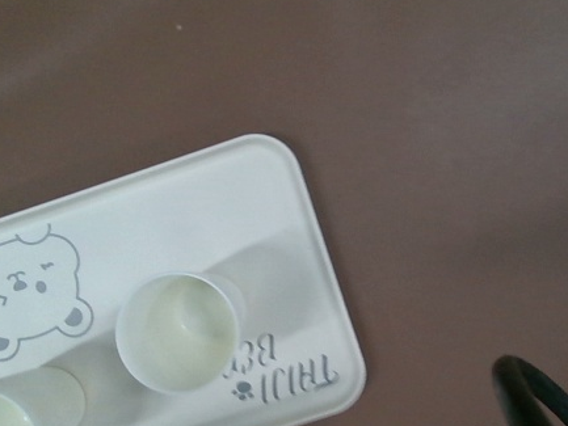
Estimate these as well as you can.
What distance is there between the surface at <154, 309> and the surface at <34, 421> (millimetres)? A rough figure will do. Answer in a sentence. Measured point to point, the surface at <154, 309> and the surface at <34, 421> are 99 mm apart.
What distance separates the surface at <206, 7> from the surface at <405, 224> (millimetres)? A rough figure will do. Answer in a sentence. The surface at <206, 7> and the surface at <405, 224> sit about 222 mm from each other.
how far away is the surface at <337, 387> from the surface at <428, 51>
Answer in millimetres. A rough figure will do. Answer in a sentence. The estimated distance from the surface at <337, 387> to the surface at <428, 51> is 266 mm.
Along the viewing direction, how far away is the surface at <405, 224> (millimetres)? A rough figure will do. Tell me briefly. The depth of the surface at <405, 224> is 383 mm.
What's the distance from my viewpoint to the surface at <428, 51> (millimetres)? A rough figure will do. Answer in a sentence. The photo places the surface at <428, 51> at a depth of 382 mm.
